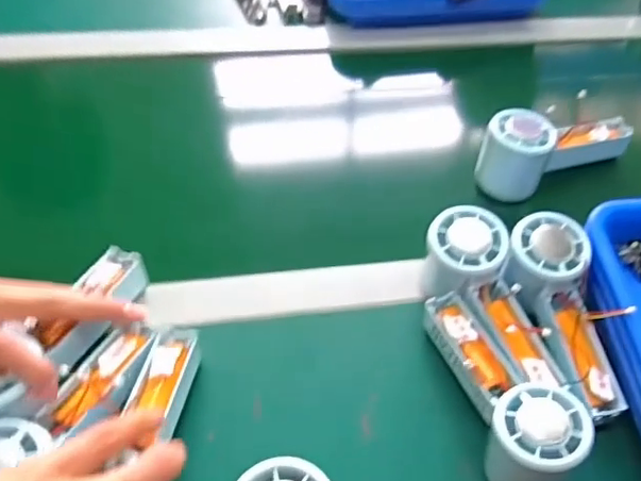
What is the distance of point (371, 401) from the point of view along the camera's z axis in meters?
0.420

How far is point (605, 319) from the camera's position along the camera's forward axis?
393 millimetres

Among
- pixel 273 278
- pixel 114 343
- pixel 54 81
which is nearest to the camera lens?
pixel 114 343

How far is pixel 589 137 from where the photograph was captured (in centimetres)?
54.0

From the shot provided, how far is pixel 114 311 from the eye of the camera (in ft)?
1.346

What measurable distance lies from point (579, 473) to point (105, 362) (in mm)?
308

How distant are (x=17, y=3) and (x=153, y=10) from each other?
168mm

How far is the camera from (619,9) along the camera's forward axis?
0.832m

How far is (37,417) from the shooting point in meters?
0.371

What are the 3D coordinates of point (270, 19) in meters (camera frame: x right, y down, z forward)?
(-0.051, -0.243, 0.736)

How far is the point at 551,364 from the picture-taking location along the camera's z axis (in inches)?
15.35

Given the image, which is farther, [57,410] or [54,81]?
[54,81]

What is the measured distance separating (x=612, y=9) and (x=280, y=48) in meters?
0.474

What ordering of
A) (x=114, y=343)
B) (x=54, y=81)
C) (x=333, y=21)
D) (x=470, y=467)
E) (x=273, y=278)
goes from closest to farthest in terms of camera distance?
(x=470, y=467)
(x=114, y=343)
(x=273, y=278)
(x=333, y=21)
(x=54, y=81)

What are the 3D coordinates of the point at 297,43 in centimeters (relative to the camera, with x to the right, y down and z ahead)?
(-2.2, -22.0, 73.9)

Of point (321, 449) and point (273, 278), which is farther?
point (273, 278)

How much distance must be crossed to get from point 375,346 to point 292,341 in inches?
2.39

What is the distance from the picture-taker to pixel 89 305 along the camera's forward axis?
1.326 ft

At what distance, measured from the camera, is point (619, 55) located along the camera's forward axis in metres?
0.842

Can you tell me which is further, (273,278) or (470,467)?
(273,278)

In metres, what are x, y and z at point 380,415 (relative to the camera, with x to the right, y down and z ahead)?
(0.042, 0.122, 0.413)

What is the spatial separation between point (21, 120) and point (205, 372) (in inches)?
38.53

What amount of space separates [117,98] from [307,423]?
174.7 centimetres
